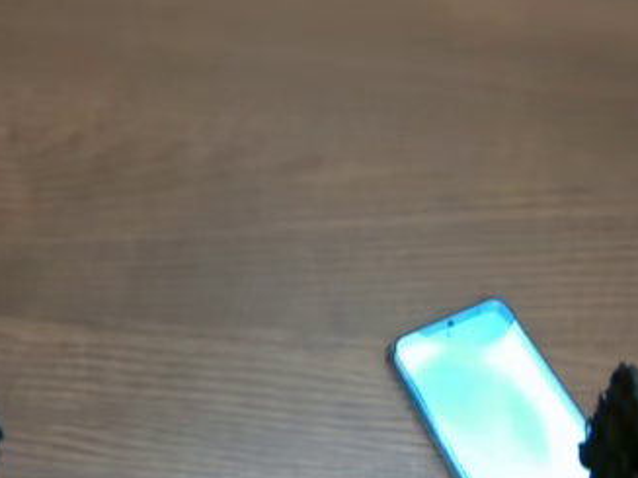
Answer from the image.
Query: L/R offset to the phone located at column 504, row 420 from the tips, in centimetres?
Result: 9.7 centimetres right
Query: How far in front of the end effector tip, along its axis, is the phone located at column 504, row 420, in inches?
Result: ~6.1 inches
